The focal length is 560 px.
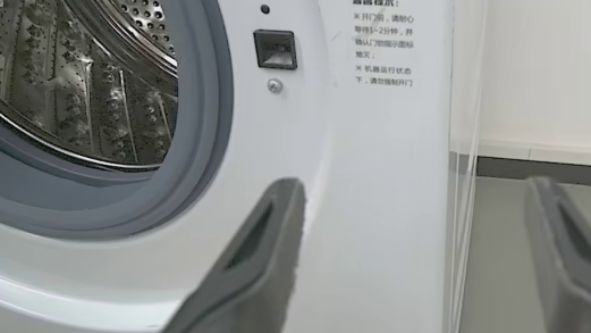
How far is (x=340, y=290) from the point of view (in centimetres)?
38.4

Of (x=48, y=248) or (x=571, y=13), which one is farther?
(x=571, y=13)

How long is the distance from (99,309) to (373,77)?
347mm

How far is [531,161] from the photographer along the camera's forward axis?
0.94m

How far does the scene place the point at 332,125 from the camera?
1.014ft

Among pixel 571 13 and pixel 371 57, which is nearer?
pixel 371 57

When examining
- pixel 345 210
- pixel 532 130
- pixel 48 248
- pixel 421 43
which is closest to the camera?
pixel 421 43

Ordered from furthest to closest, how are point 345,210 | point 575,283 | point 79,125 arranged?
point 79,125, point 345,210, point 575,283

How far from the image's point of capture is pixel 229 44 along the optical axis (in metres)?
0.33

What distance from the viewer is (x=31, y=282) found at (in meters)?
0.53

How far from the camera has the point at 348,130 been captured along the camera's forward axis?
307 millimetres

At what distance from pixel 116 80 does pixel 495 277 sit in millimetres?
596

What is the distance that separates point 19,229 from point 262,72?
281 mm

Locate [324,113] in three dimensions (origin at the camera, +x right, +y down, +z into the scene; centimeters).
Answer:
(1.7, -3.1, 32.0)

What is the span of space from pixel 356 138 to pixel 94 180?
0.989 ft

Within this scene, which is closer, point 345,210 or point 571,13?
point 345,210

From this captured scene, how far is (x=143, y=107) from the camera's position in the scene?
78.9 cm

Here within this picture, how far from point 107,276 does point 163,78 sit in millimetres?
400

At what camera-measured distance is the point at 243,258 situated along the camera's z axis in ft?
0.30

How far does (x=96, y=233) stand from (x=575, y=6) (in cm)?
71.1

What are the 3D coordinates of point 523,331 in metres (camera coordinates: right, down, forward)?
(0.300, 0.220, 0.697)

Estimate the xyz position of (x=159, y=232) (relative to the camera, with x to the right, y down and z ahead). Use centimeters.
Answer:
(-9.9, 4.9, 44.3)

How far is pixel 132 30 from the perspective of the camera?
826mm
